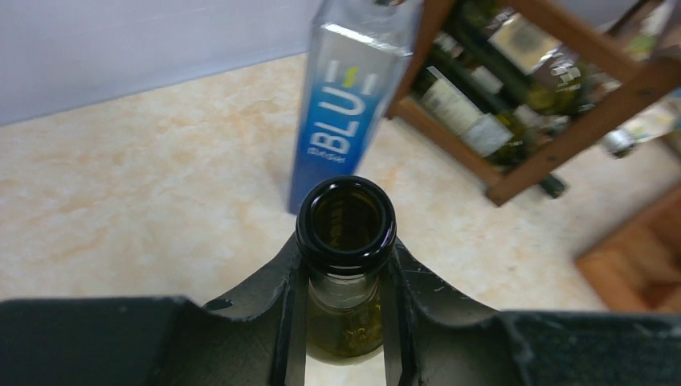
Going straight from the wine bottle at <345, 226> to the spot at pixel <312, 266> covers 24 millimetres.
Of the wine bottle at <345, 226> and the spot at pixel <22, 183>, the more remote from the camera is the spot at pixel <22, 183>.
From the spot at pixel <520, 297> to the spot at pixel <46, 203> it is 575 millimetres.
